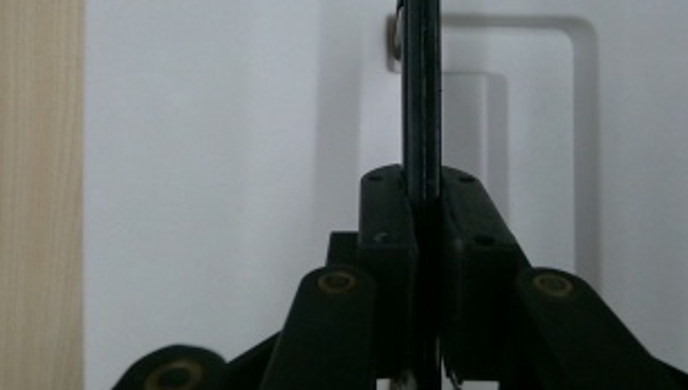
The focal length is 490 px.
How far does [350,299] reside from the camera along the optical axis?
70mm

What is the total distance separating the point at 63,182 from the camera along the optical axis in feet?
0.895

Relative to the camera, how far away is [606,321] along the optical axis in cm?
6.3

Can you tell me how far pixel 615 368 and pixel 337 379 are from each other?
32mm

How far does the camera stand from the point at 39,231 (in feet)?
0.898

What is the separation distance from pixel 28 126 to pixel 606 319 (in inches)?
11.75

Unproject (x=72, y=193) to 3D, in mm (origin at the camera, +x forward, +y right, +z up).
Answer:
(273, -149, 1)

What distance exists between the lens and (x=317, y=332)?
6.4 centimetres

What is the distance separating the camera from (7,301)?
0.903ft

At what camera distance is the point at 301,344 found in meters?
0.061

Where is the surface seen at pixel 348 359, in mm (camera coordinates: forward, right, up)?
(59, 1, -20)

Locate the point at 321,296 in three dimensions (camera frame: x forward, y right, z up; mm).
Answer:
(71, -3, -15)

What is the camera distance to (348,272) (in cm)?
7.6

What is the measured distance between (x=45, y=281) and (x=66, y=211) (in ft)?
0.130

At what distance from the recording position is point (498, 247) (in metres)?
0.077
